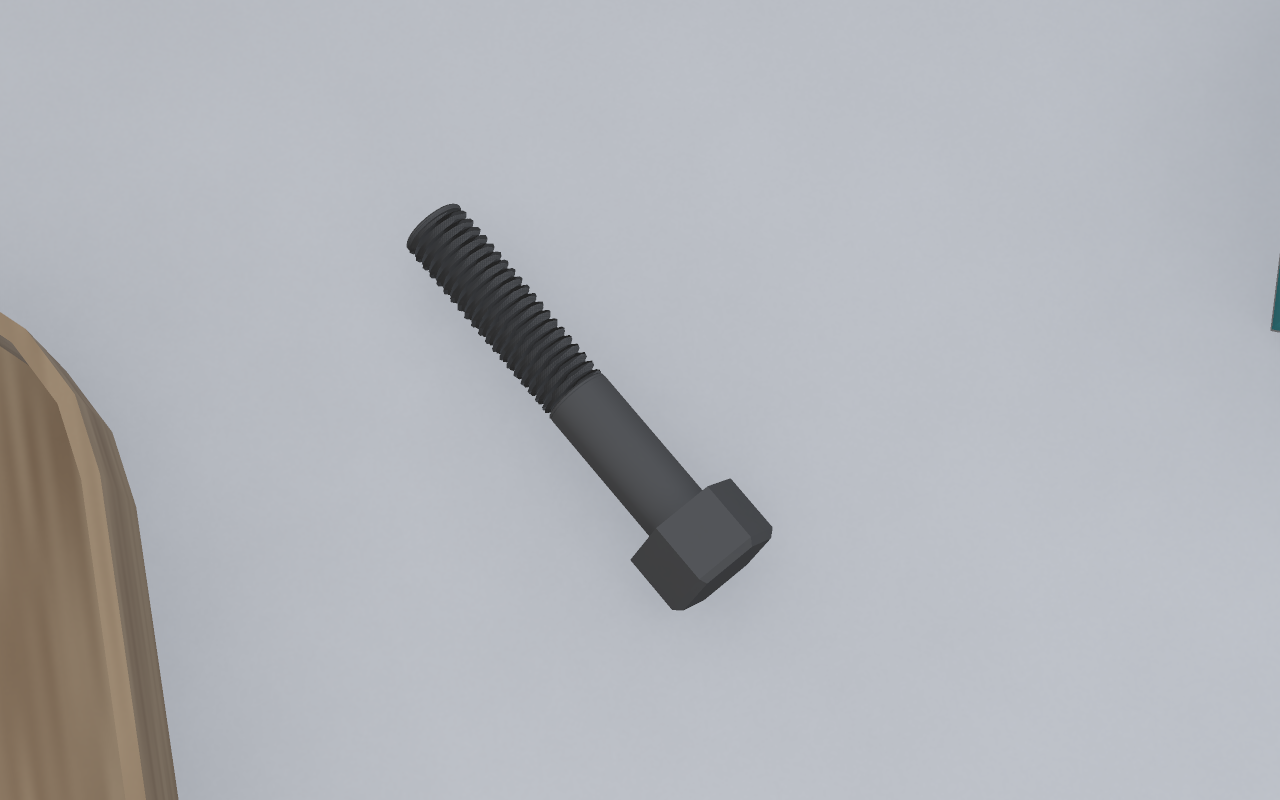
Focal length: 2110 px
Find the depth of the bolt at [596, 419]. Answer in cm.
28.9 cm
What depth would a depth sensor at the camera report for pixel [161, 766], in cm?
28.1 cm
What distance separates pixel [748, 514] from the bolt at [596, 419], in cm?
2.4 cm
